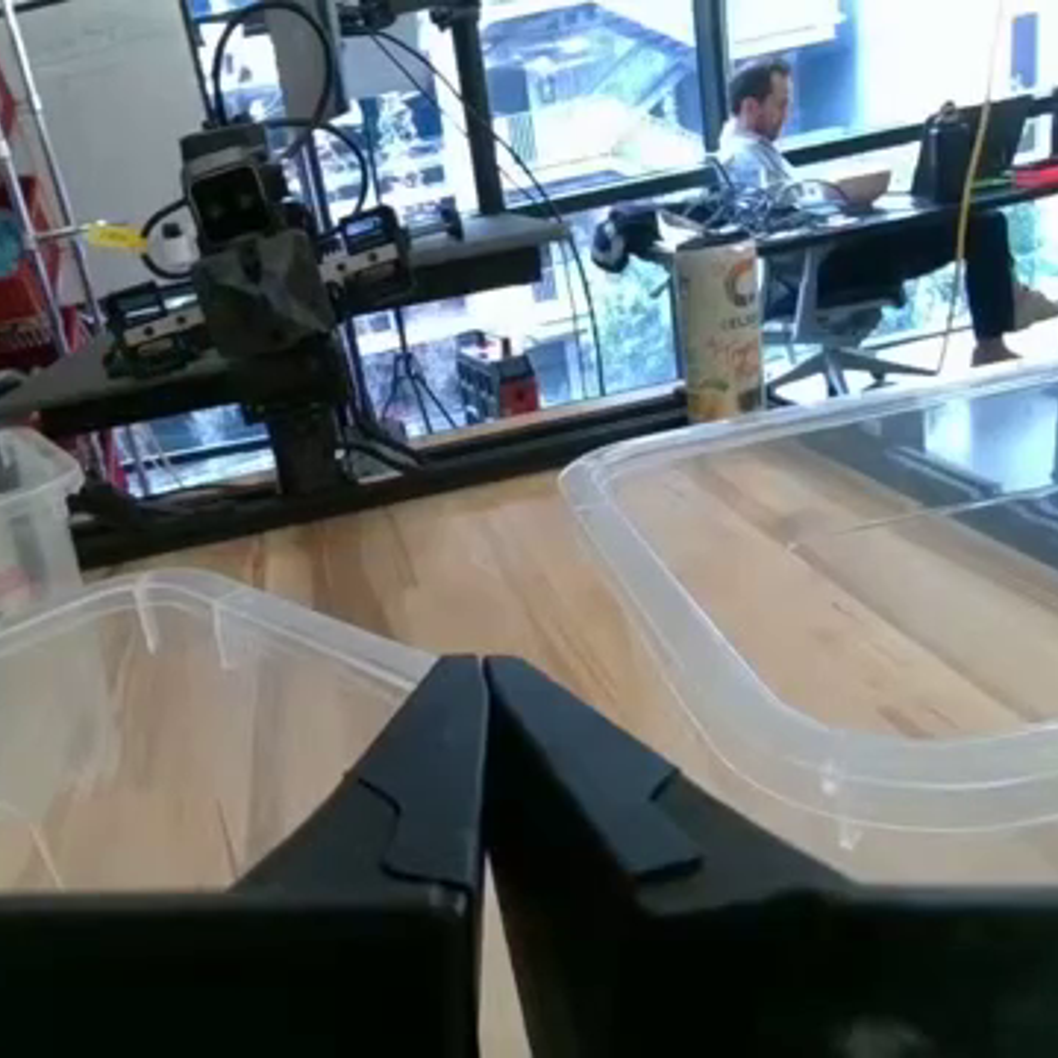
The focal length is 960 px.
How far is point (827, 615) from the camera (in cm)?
47.4
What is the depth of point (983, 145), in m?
2.399
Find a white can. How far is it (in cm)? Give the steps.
Position in the image: (718, 265)
Endpoints: (681, 333), (760, 325)
Apparent size = √((760 − 681)² + (333 − 325)²) = 79 px
Actual size ≈ 5.5 cm
Distance = focal length × actual size / apparent size = 960 × 5.5 / 79 = 66.8 cm
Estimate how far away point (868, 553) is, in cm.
52.5
